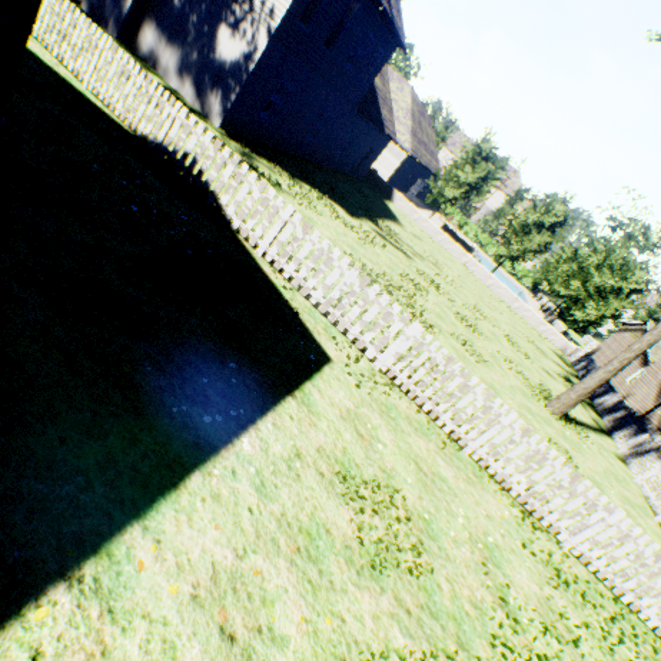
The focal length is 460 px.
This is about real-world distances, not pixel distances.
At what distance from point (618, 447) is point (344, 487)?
63.5 ft

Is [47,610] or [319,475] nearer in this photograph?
[47,610]

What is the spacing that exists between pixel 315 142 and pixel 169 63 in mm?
9005

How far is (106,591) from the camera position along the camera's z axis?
10.5 ft

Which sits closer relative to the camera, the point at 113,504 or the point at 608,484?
the point at 113,504

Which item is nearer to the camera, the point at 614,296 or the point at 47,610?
the point at 47,610

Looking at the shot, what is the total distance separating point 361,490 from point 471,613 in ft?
6.48

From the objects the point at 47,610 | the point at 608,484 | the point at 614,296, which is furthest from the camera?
the point at 614,296

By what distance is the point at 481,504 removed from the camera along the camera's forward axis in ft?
27.3

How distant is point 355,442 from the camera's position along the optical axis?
7015mm

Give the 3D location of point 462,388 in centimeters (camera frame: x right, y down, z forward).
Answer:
(254, 115, 921)

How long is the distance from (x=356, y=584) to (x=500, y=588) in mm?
2950

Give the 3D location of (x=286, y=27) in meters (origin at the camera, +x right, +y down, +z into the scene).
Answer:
(-1.55, -10.24, 15.69)

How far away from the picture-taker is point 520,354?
896 inches

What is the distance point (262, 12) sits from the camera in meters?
15.3

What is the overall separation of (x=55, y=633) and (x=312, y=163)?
24881mm

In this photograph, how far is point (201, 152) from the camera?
9973mm

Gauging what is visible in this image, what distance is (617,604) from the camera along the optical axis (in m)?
8.99

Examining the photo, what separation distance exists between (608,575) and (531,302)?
47488mm

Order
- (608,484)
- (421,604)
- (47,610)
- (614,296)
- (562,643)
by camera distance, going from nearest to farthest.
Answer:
(47,610), (421,604), (562,643), (608,484), (614,296)

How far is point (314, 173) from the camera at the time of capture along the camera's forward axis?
22963 mm

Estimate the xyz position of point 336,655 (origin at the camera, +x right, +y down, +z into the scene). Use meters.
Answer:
(0.04, 2.96, 4.12)

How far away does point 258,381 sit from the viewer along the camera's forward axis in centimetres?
648
